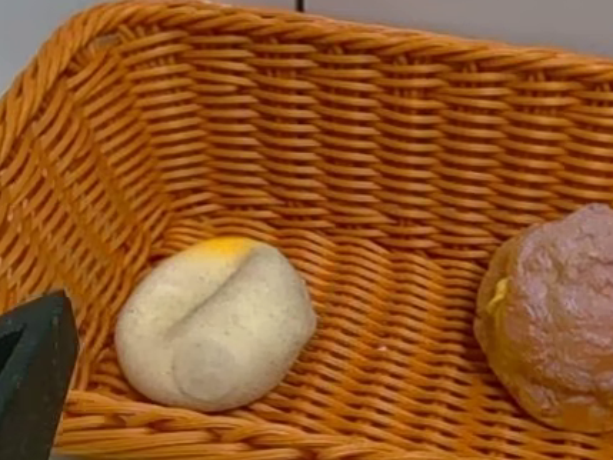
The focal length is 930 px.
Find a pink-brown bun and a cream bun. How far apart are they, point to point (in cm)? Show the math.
Pink-brown bun: pixel (593, 316), depth ≈ 28.8 cm
Cream bun: pixel (215, 322), depth ≈ 30.0 cm
Gap in the image plane ≈ 11.9 cm
Depth gap = 30.0 - 28.8 = 1.2 cm
Distance = √(gap in the image plane² + depth gap²) = √(11.9² + 1.2²) = 12.0 cm
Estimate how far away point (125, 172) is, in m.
0.36
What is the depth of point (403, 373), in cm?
34.0
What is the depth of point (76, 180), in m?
0.33
